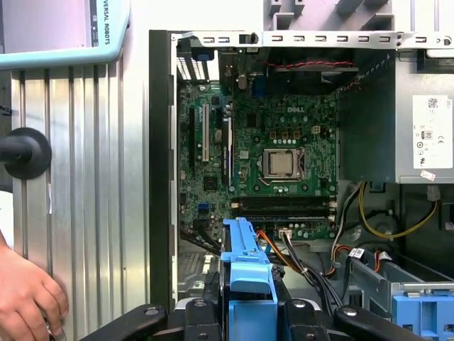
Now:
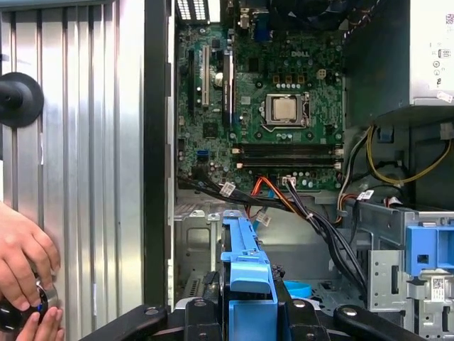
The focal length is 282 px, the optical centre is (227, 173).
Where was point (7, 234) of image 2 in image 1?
[20, 286]
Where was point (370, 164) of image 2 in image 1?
[362, 217]
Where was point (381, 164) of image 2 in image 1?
[373, 213]
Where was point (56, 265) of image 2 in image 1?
[65, 310]
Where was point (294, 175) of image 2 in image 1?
[290, 227]
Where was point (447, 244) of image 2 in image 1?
[430, 314]
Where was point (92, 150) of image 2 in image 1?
[98, 200]
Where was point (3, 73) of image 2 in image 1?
[13, 128]
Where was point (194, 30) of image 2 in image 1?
[194, 88]
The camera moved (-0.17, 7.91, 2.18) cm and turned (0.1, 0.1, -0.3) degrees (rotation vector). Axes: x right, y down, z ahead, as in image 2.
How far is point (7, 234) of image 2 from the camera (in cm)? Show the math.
Match in image 1: (20, 286)
Lens distortion: small
Without the rotation = (20, 286) rotated by (-0.1, -0.1, 0.3) degrees = (19, 286)
Disparity in y = 286 - 234 = 52 px
Pixels from centre = 286 - 173 = 113 px
Depth = (focal length × move down - pixels from centre × move ahead) / disparity = (282 × 7.91 - 113 × 2.18) / 52 = (2230.62 - 246.34) / 52 = 1984.28 / 52 = 38.2 cm
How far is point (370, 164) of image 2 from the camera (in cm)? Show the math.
Match in image 1: (362, 217)
Lens distortion: small
Without the rotation = (362, 217) rotated by (-0.1, -0.1, 0.3) degrees = (361, 218)
Disparity in y = 218 - 164 = 54 px
Pixels from centre = 218 - 173 = 45 px
Depth = (focal length × move down - pixels from centre × move ahead) / disparity = (282 × 7.91 - 45 × 2.18) / 54 = (2230.62 - 98.1) / 54 = 2132.52 / 54 = 39.5 cm
